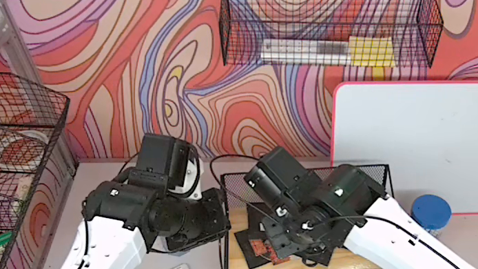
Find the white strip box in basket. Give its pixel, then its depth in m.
(275, 53), 0.836 m
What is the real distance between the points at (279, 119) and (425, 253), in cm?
71.7
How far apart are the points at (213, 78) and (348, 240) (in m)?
0.666
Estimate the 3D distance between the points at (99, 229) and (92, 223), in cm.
1.1
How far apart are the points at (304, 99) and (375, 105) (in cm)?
23.6
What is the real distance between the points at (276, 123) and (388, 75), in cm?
27.6
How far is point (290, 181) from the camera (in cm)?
60.1
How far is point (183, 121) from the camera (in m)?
1.181
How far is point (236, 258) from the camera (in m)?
0.854
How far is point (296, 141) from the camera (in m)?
1.233
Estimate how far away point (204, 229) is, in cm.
70.6
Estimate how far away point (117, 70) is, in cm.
107.9
